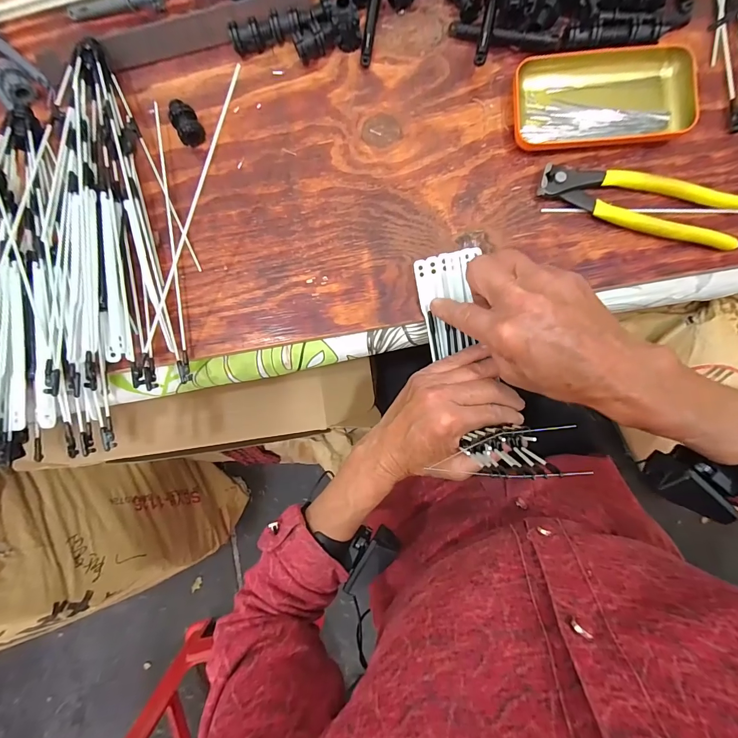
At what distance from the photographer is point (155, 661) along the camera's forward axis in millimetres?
1171

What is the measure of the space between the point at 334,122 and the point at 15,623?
0.74 m

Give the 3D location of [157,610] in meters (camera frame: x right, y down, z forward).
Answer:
(-0.641, 0.735, 1.154)

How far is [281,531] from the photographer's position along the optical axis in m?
0.35

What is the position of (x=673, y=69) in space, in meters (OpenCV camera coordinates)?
(0.262, -0.258, 0.327)

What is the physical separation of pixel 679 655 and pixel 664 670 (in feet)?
0.04

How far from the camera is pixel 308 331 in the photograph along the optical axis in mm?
352

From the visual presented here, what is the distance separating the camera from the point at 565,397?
0.26 m

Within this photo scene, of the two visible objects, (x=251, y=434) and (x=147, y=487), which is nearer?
(x=251, y=434)

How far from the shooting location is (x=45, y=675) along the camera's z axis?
1222 mm

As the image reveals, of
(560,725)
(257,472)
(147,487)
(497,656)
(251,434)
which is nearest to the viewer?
(560,725)

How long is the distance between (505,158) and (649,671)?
370 mm

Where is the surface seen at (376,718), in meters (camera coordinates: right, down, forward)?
(0.003, 0.170, 0.185)

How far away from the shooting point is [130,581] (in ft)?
2.31

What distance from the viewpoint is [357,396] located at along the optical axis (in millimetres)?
509

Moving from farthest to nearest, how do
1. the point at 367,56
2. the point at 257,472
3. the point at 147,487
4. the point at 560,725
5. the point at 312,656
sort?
the point at 257,472 → the point at 147,487 → the point at 367,56 → the point at 312,656 → the point at 560,725

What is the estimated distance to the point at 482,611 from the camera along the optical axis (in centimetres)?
22.0

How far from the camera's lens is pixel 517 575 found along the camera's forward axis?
0.24 meters

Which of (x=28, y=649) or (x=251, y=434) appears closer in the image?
(x=251, y=434)

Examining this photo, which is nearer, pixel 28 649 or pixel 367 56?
pixel 367 56

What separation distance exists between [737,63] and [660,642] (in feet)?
1.50

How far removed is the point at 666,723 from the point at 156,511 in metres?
0.89

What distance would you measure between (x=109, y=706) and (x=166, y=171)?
163.3cm
